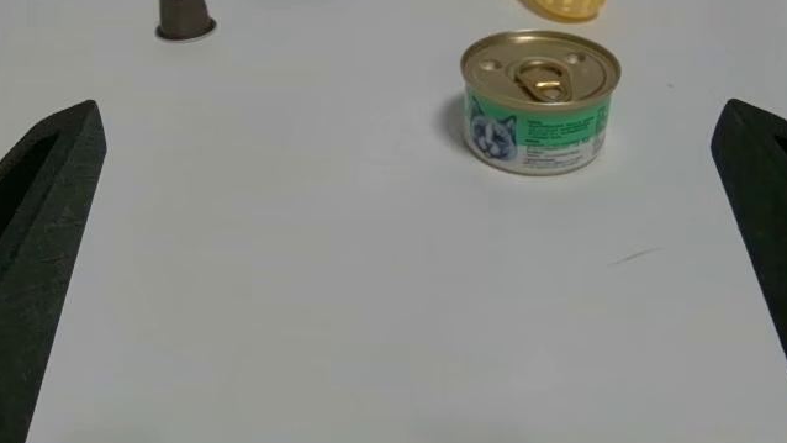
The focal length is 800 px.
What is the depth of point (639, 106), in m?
0.384
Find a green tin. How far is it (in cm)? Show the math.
Position in the image: (539, 103)
Edge pixels: (463, 103), (611, 103)
Apparent size = 611 - 463 = 148 px
Real size: about 6.1 cm
Distance = focal length * real size / apparent size = 800 * 6.1 / 148 = 33.0 cm
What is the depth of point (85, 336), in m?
0.280
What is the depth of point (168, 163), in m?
0.364
